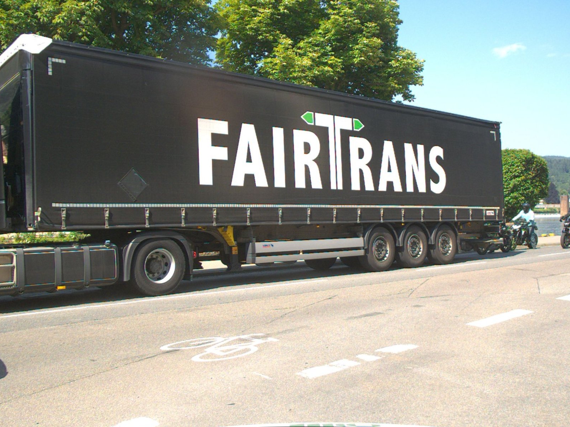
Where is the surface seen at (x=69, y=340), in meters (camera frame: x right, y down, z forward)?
(-2.47, 1.39, 6.68)

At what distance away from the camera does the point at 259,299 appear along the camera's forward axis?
9.49 metres

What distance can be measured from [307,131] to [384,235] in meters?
3.34

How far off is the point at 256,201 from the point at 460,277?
14.9 feet

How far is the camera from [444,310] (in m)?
8.42

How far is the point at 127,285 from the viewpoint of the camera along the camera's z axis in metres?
11.7

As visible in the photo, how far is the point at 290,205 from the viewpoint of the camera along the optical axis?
1204 cm

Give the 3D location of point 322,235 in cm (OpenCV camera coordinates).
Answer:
(87, 50, 1338)

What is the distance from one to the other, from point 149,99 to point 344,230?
19.0 ft

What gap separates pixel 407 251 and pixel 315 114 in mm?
4277

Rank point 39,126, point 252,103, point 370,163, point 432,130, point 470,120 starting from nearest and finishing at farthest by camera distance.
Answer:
point 39,126 < point 252,103 < point 370,163 < point 432,130 < point 470,120

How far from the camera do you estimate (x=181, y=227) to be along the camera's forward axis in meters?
11.0

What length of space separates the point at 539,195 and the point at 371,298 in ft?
76.2

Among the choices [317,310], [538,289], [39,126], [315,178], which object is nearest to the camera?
[317,310]

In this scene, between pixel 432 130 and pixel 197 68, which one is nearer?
pixel 197 68

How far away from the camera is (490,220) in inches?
700

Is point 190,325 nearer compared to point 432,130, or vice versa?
point 190,325

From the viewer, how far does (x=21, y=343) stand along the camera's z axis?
658cm

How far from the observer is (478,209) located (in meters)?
16.3

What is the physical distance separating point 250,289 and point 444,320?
418 cm

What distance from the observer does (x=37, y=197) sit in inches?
352

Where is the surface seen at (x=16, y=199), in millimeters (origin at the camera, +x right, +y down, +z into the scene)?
(-4336, -212, 9465)

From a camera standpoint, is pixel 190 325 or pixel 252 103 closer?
pixel 190 325
